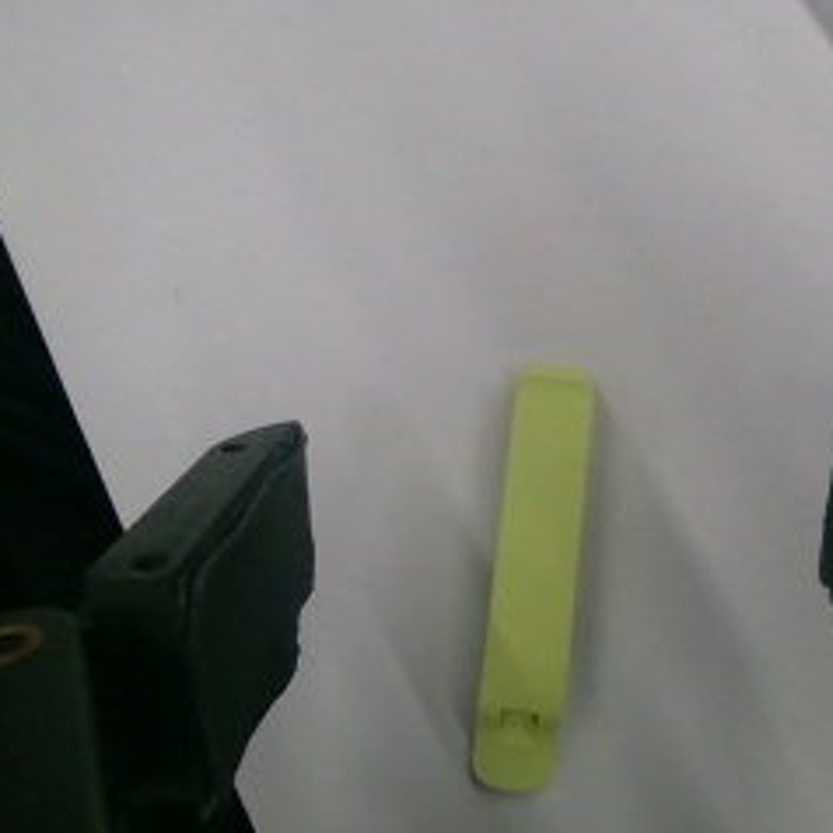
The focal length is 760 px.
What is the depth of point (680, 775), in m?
0.124
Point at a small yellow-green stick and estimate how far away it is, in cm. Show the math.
Location: (533, 589)
Endpoints: (513, 790), (557, 369)
Apparent size = sqrt((557 - 513)^2 + (790 - 369)^2) = 423 px
Physical size: about 6.8 cm
Distance = focal length * physical size / apparent size = 760 * 6.8 / 423 = 12.2 cm
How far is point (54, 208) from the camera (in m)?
0.142
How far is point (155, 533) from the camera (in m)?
0.070
